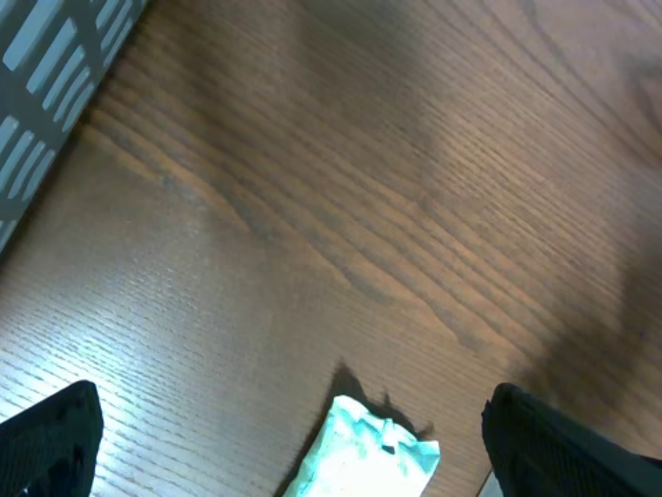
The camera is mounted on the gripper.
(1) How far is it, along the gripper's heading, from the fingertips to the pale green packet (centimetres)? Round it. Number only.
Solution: 11
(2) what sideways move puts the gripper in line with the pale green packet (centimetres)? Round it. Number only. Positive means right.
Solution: 5
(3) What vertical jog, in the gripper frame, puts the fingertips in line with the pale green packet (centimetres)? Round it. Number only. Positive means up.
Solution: -16
